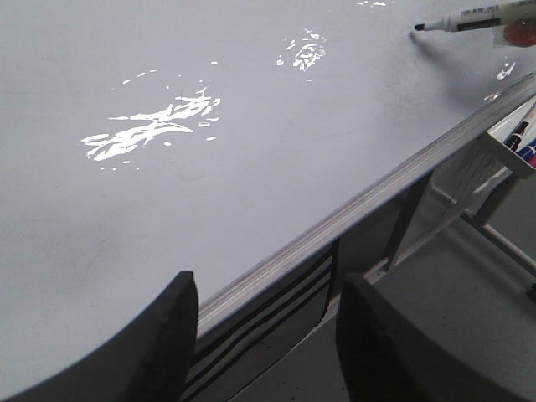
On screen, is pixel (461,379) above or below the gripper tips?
below
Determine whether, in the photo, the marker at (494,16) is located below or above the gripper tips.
above
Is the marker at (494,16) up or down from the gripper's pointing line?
up
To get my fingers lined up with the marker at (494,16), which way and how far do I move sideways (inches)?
right: 6.4
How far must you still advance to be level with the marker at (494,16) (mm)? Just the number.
216
